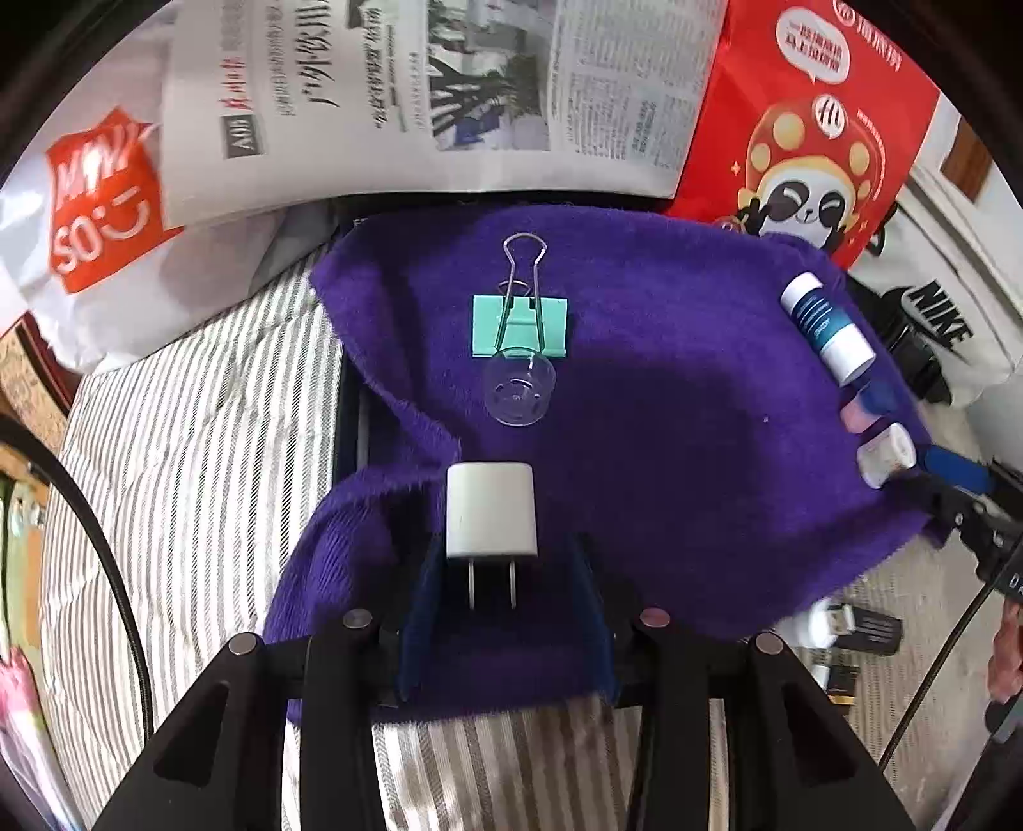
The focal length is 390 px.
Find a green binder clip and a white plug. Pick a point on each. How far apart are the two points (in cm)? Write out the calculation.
Green binder clip: pixel (531, 321), depth ≈ 16.5 cm
White plug: pixel (491, 509), depth ≈ 11.4 cm
Offset across the image ≈ 7.4 cm
Depth offset = 16.5 - 11.4 = 5.1 cm
Total distance = √(offset across the image² + depth offset²) = √(7.4² + 5.1²) = 9.0 cm
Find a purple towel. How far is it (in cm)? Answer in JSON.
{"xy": [690, 440], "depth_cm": 16.0}
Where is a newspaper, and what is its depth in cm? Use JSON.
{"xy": [431, 116], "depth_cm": 12.6}
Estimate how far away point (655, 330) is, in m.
0.189
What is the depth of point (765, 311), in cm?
21.3
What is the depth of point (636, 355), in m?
0.180
